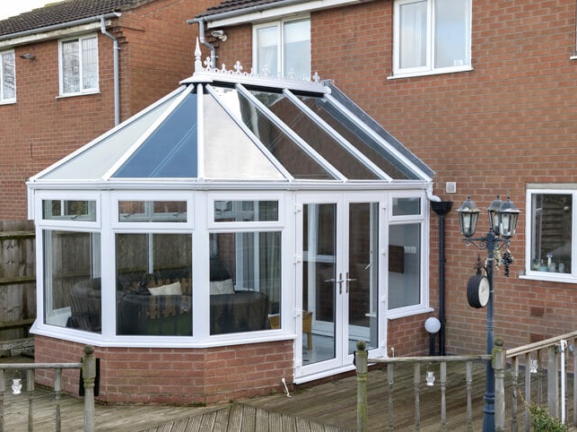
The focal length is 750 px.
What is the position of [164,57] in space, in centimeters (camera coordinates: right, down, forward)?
(-222, -284, 1344)

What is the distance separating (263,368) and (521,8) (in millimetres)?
5330

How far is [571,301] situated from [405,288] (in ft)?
6.61

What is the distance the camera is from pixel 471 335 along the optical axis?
9.81 m

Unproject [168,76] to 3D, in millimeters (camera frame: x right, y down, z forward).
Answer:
(-2163, -2510, 13493)

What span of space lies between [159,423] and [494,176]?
512cm

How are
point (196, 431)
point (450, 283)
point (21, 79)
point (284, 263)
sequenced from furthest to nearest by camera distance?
point (21, 79) → point (450, 283) → point (284, 263) → point (196, 431)

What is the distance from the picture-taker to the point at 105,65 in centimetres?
1306

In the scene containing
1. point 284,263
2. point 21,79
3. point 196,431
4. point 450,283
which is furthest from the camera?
point 21,79

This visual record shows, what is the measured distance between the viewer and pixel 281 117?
9.41m

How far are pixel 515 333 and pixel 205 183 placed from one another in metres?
4.44

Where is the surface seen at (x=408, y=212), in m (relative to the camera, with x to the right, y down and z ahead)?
(1.55, -0.04, 9.69)

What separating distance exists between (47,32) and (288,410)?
9.14 meters

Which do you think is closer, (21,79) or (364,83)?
(364,83)

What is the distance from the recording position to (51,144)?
14132 millimetres

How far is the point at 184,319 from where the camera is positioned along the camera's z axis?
7867 mm

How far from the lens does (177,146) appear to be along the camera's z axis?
8.22 meters

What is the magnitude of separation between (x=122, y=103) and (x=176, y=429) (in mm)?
7243

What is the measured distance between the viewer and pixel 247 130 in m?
8.65

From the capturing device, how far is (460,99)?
9.74m

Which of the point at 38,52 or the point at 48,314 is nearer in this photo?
the point at 48,314

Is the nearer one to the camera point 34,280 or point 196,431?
point 196,431

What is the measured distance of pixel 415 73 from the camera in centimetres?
1014
